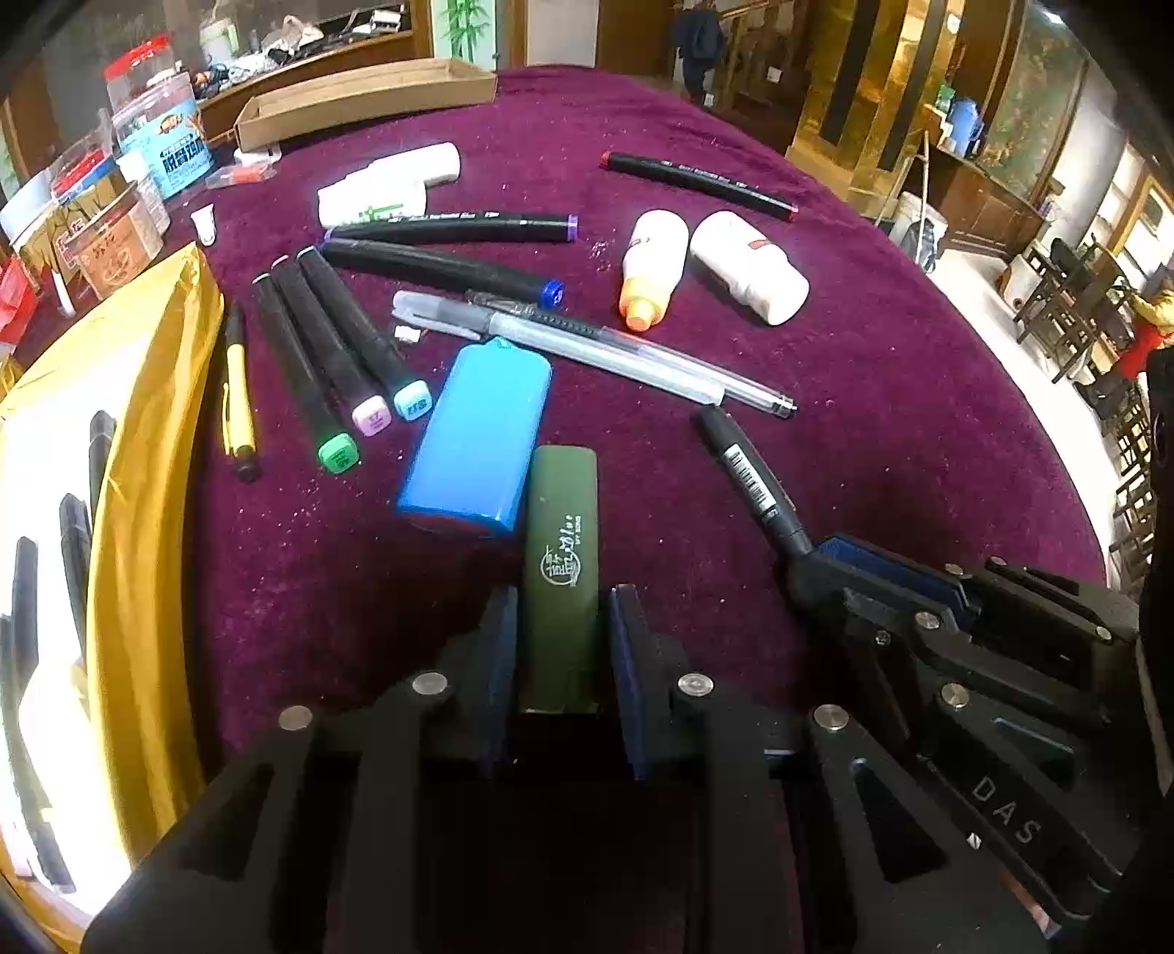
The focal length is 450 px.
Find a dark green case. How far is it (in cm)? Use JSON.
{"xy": [560, 543], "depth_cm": 12.6}
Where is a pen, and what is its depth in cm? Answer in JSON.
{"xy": [748, 478], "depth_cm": 14.4}
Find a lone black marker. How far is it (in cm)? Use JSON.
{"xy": [698, 180], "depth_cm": 25.7}
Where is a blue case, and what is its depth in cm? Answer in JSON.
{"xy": [478, 434], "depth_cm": 13.8}
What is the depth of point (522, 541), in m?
0.137
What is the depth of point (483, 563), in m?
0.133
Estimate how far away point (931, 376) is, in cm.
19.1
